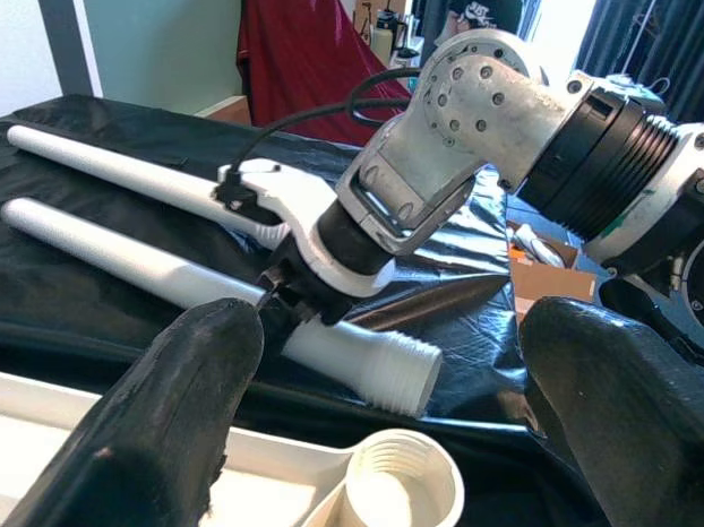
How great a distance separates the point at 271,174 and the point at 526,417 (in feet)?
0.69

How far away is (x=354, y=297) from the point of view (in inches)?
9.94

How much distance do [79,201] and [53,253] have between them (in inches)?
3.40

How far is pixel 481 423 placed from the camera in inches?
10.54

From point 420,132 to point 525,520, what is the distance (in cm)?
20.2

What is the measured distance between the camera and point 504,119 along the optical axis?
0.19 m

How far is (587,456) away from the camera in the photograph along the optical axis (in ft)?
0.26

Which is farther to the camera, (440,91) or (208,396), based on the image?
(440,91)

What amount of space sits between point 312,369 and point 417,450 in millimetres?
81

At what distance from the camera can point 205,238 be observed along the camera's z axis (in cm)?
39.8

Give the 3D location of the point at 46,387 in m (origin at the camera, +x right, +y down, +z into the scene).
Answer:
(-0.153, 0.062, 0.231)

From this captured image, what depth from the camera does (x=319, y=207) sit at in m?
0.25

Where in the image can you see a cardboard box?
(543, 259)

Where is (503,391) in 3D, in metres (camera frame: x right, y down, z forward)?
(0.098, 0.083, 0.293)

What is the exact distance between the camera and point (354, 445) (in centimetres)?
25.9

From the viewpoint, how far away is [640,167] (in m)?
0.18

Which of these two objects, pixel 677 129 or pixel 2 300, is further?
pixel 2 300

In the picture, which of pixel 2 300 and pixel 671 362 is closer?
pixel 671 362
